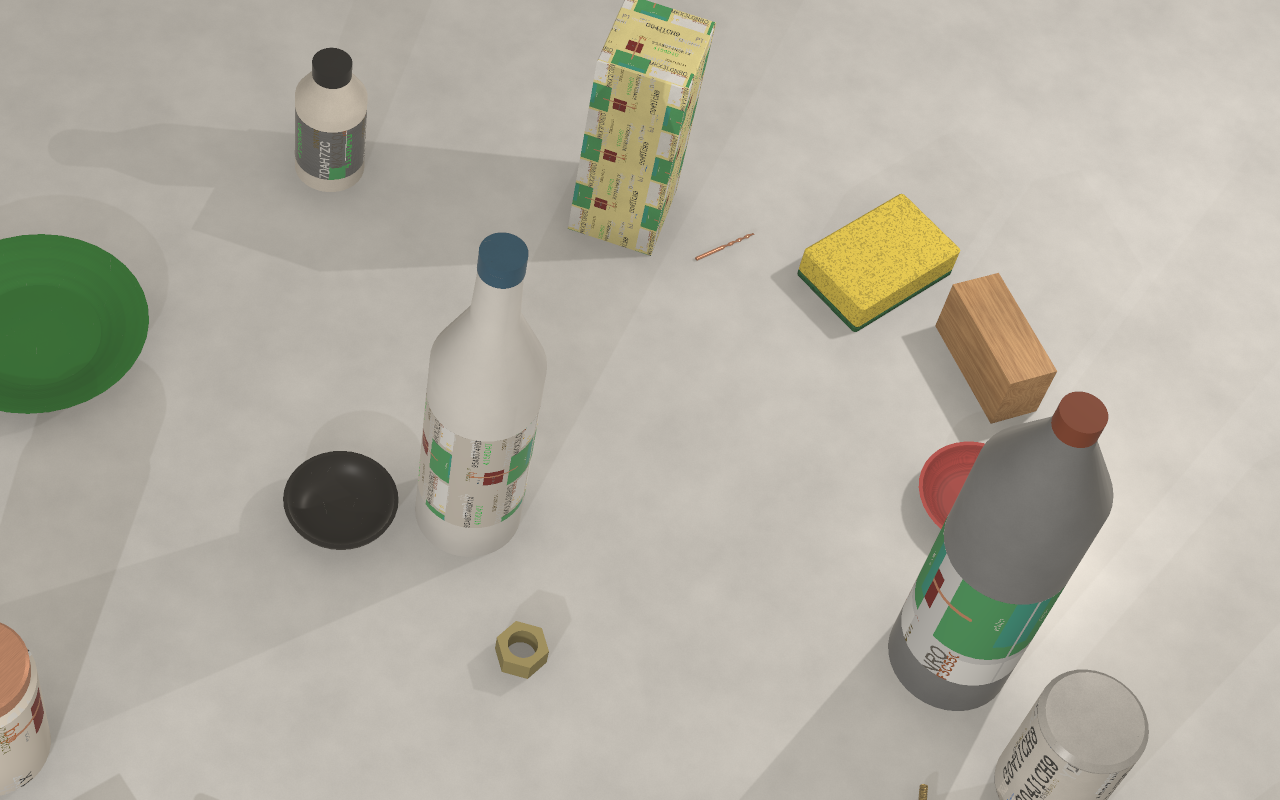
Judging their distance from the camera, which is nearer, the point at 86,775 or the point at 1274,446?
the point at 86,775

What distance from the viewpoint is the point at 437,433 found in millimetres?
1382

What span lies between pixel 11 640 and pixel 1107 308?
89.7 cm

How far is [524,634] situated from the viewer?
1.447 metres

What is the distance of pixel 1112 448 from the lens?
1622 millimetres

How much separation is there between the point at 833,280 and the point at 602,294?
0.180 m

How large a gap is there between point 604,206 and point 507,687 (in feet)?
1.327

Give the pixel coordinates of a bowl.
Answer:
(340, 500)

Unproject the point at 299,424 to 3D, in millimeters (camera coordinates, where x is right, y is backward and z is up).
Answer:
(-248, -1532, -18)

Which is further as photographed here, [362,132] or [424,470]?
[362,132]

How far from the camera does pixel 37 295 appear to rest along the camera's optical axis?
1.559 metres

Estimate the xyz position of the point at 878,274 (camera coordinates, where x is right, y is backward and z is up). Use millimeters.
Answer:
(187, -1645, 98)

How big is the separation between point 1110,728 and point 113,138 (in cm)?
88.4

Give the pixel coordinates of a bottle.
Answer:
(481, 411)

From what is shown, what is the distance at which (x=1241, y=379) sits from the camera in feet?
5.507

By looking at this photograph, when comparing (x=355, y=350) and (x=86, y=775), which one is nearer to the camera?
(x=86, y=775)

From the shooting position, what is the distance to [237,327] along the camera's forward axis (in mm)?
1573

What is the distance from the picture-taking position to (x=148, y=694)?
1.397 m

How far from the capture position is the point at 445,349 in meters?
1.336
